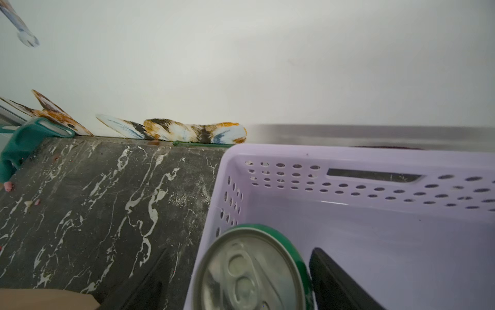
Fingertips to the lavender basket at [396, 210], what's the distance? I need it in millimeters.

The separation between the fingertips and the lavender basket measures 186 millimeters.

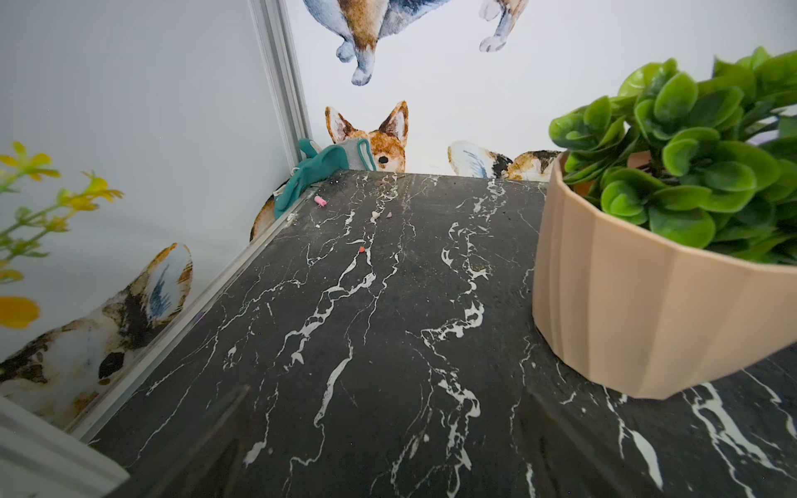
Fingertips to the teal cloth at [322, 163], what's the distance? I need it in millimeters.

The separation between the fingertips and the teal cloth at [322, 163] measures 429 millimeters.

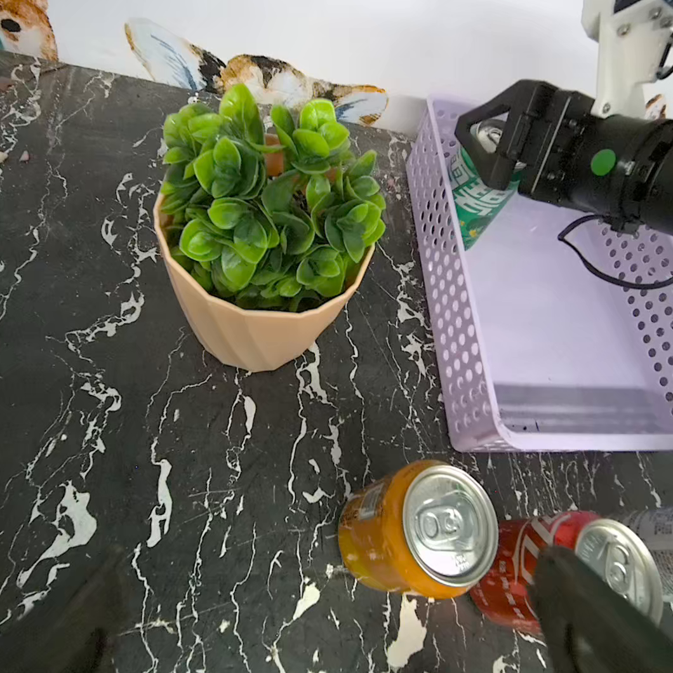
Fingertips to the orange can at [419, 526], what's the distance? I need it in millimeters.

The separation between the fingertips and the orange can at [419, 526] measures 137 millimeters.

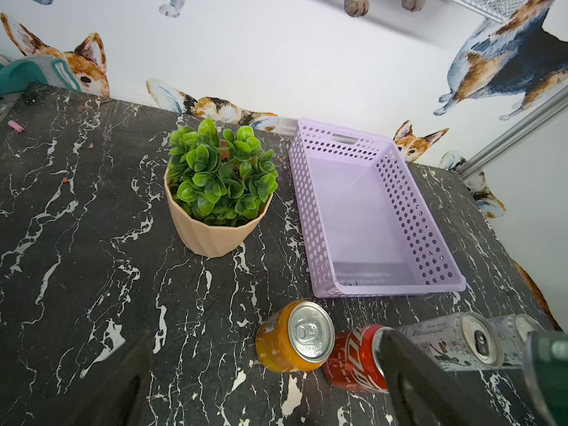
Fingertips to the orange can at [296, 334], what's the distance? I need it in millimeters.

The separation between the fingertips and the orange can at [296, 334] measures 169 millimeters.

